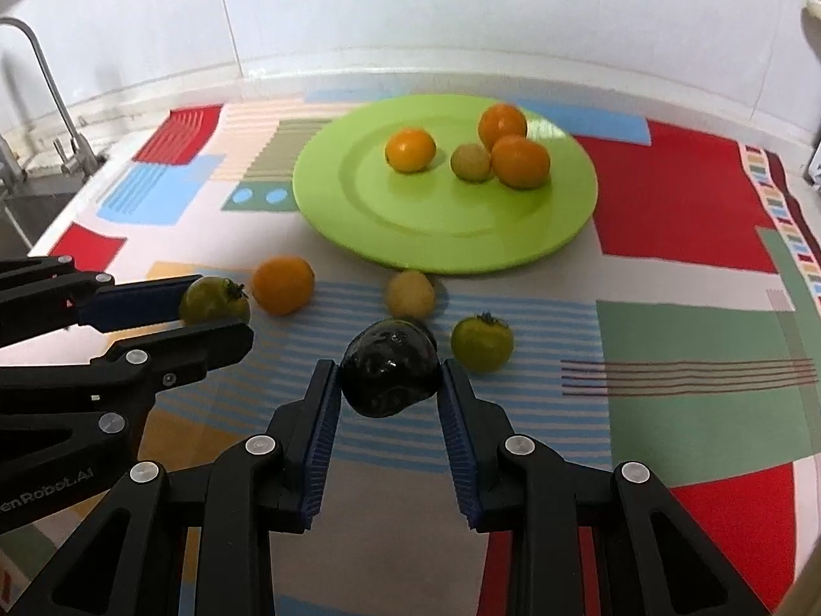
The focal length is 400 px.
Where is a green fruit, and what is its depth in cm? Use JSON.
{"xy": [480, 340], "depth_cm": 17.0}
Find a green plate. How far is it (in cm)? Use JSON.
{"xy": [431, 221], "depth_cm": 24.9}
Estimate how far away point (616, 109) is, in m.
0.318
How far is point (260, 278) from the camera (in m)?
0.201
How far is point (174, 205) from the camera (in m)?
0.297
